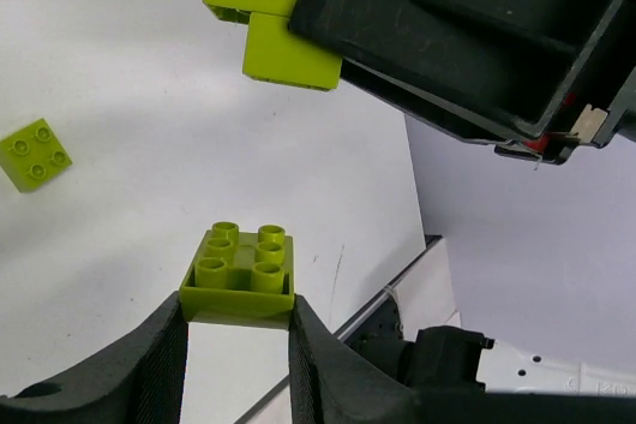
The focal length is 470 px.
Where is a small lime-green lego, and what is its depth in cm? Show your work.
Location: (31, 155)
Endpoints: (5, 172), (57, 138)
Size in the image = √((57 - 5)² + (172 - 138)²) = 62 px
True size ≈ 3.6 cm
Distance from the camera = focal length · true size / size in the image = 470 · 3.6 / 62 = 27.3 cm
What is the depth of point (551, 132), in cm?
13.7
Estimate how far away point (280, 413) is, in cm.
45.2
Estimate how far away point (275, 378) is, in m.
0.453
